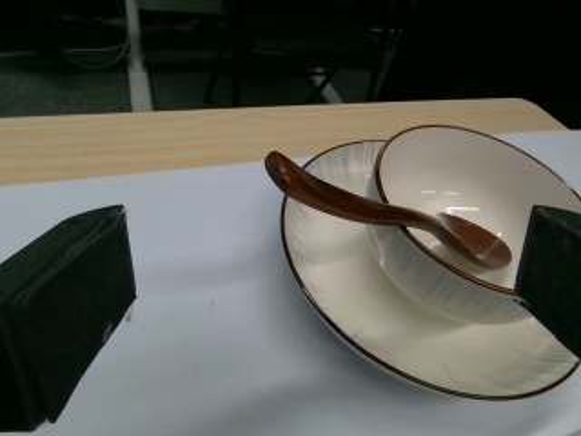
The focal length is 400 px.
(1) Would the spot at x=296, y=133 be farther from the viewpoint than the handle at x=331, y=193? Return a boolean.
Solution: True
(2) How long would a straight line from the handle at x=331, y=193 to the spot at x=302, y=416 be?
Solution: 0.110 meters
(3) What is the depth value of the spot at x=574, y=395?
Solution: 0.209 meters
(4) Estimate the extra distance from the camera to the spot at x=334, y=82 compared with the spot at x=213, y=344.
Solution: 1.569 meters
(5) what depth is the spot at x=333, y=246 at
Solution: 0.237 meters
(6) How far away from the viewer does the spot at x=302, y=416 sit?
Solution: 0.177 meters
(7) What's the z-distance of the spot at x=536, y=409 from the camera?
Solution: 0.199 meters
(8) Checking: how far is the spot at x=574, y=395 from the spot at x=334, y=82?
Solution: 1.704 meters
